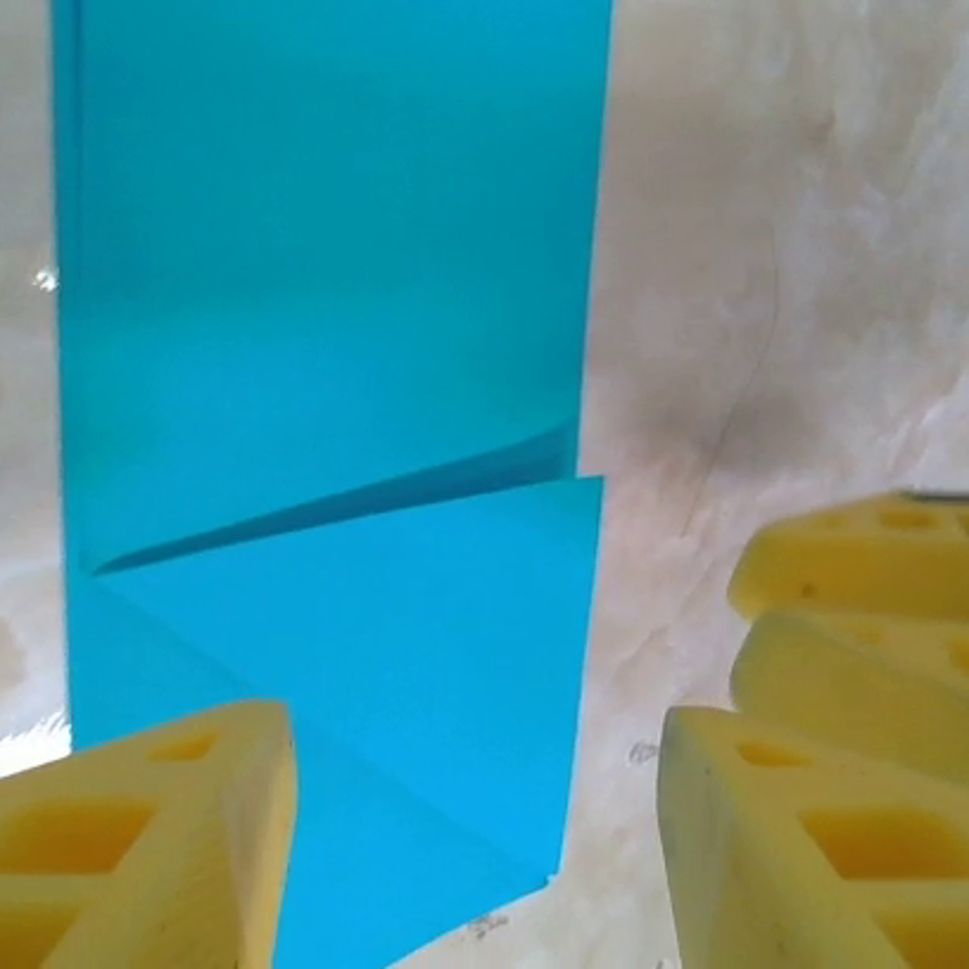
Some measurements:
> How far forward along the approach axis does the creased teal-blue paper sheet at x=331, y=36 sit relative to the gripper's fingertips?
73 mm.
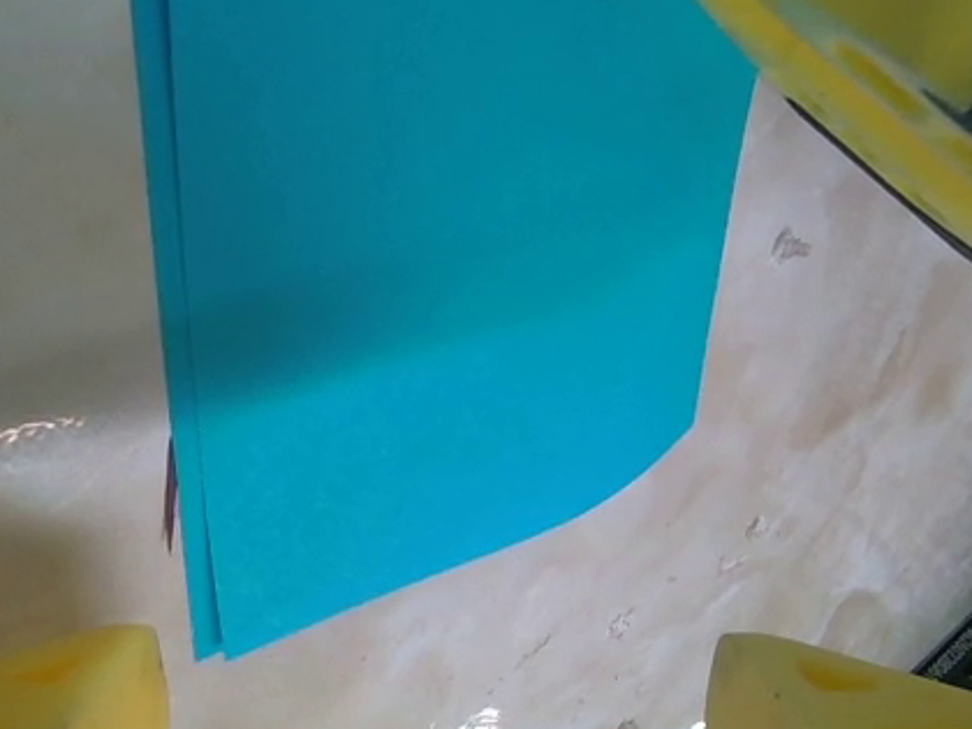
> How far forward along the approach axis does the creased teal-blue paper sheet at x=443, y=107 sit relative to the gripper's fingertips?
34 mm.
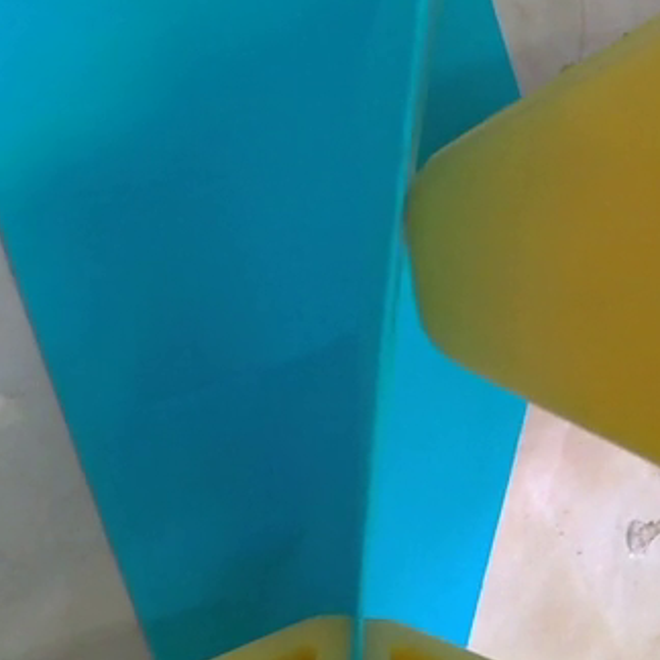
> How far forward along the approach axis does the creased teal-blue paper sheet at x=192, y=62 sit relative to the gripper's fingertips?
38 mm.
